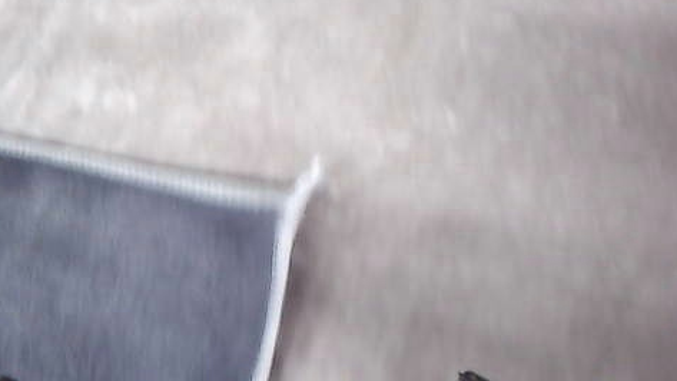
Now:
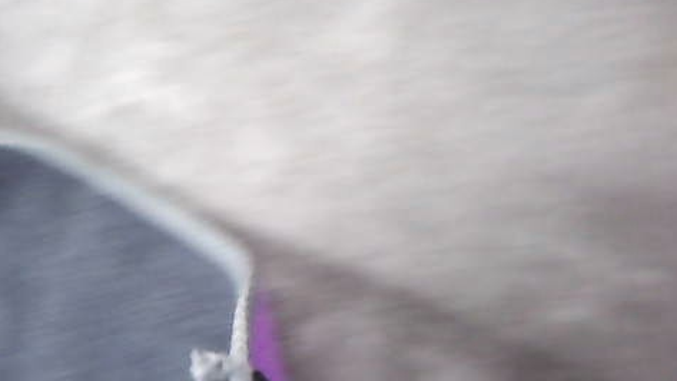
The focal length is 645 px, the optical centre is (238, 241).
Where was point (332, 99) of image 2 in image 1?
[233, 86]
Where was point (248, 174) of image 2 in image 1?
[178, 137]
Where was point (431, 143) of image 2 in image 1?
[294, 101]
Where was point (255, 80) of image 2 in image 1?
[179, 83]
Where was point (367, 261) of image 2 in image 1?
[261, 169]
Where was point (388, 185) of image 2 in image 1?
[271, 126]
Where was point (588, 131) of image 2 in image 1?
[373, 82]
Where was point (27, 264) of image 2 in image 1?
out of view
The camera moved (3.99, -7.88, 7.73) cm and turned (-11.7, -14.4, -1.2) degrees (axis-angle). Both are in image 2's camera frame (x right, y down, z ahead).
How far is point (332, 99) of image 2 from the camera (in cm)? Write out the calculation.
Same point in image 1: (233, 86)
Lens distortion: small
Corrected for the turn = (233, 86) rotated by (11.7, 14.4, 1.2) degrees = (410, -69)
Parallax in y = -69 - 99 = -168 px
Pixels from centre = -69 - 241 = -310 px
Depth = (focal length * move down - pixels from centre * move ahead) / parallax = (645 * (-7.88) - (-310) * 7.73) / (-168) = (-5082.6 - (-2396.3)) / (-168) = -2686.3 / (-168) = 16.0 cm
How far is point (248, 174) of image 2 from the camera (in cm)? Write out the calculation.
Same point in image 1: (178, 137)
Lens distortion: small
Corrected for the turn = (178, 137) rotated by (11.7, 14.4, 1.2) degrees = (347, -7)
Parallax in y = -7 - 174 = -181 px
Pixels from centre = -7 - 241 = -248 px
Depth = (focal length * move down - pixels from centre * move ahead) / parallax = (645 * (-7.88) - (-248) * 7.73) / (-181) = (-5082.6 - (-1917.04)) / (-181) = -3165.56 / (-181) = 17.5 cm
